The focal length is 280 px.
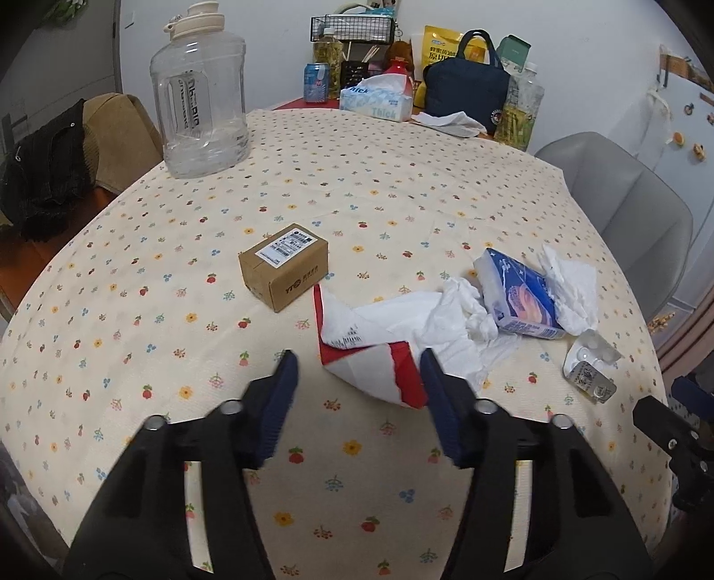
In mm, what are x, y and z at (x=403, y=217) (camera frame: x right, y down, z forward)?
(41, -59, 232)

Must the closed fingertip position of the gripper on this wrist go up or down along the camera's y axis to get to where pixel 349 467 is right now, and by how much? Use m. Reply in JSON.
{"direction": "down", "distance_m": 0.046}

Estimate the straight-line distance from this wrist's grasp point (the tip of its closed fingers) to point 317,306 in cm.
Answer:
3.8

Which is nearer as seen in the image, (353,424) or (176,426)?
(176,426)

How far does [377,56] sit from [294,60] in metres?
0.33

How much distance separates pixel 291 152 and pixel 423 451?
0.35 m

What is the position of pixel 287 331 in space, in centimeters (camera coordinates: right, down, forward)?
(-3.8, 2.5, 14.8)

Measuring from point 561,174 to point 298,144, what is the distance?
1.770 feet

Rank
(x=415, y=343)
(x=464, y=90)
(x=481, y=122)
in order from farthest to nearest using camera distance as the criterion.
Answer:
(x=481, y=122) > (x=464, y=90) > (x=415, y=343)

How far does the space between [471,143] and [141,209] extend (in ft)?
1.76

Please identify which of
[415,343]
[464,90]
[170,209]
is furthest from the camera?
[464,90]

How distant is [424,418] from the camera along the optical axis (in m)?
0.12

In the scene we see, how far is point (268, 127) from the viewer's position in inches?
16.05

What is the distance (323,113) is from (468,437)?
581mm

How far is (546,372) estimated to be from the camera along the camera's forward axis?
0.455ft

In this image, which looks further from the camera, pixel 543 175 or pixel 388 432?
pixel 543 175

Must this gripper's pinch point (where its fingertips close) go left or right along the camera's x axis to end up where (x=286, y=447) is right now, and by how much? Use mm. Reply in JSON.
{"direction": "left", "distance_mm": 32}

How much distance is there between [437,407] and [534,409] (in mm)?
88

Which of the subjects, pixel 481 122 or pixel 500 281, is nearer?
pixel 500 281

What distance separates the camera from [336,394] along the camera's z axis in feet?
0.41

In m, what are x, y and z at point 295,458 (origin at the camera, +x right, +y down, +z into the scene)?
(-0.027, 0.077, 0.103)

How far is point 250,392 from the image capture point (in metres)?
0.08

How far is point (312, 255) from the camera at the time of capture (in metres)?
0.15

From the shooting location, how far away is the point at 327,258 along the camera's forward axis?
0.552ft

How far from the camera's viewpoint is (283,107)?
0.56 meters

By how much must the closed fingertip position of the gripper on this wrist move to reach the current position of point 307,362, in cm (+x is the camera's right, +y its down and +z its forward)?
(-2.5, 0.5, 0.6)

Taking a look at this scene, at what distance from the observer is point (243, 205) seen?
9.01 inches
